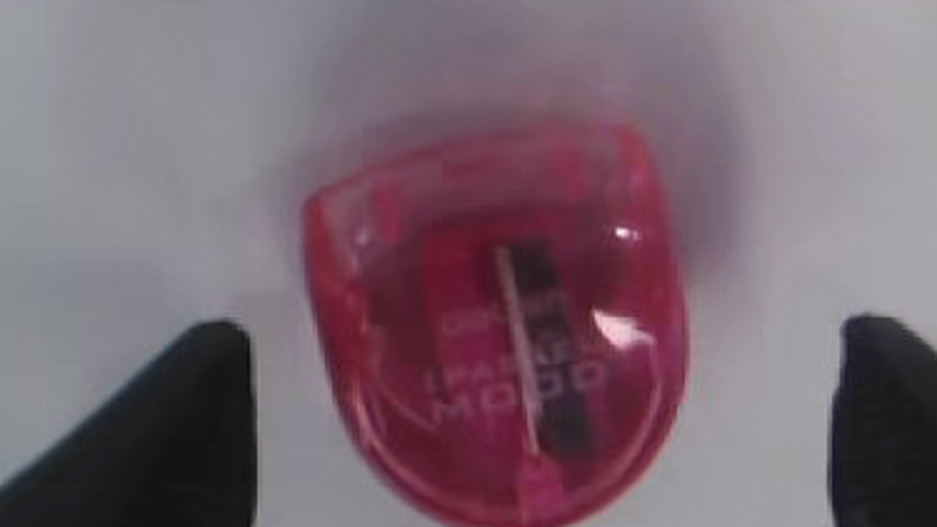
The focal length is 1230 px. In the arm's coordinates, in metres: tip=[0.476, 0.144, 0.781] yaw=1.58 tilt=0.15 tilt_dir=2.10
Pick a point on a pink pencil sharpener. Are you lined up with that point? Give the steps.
Pink pencil sharpener: pixel (490, 350)
Where the gripper would land: (547, 403)
Gap right in the picture ≈ -0.005 m
Gap up in the picture ≈ 0.006 m
Picture right, in the arm's axes = (cos(yaw), sin(yaw)) = (cos(1.58), sin(1.58)) = (-0.009, 1.000)
Picture up, in the arm's axes = (-sin(yaw), cos(yaw)) = (-1.000, -0.009)
Move = gap right × picture right + gap up × picture up = -0.005 × (-0.009, 1.000) + 0.006 × (-1.000, -0.009) = (-0.006, -0.005) m
Goal = tip + move = (0.476, 0.144) + (-0.006, -0.005) = (0.470, 0.139) m
Distance to move = √((-0.006)² + (-0.005)²) = 0.008 m
Lined up (within 0.02 m)? 0.008 < 0.02, so yes
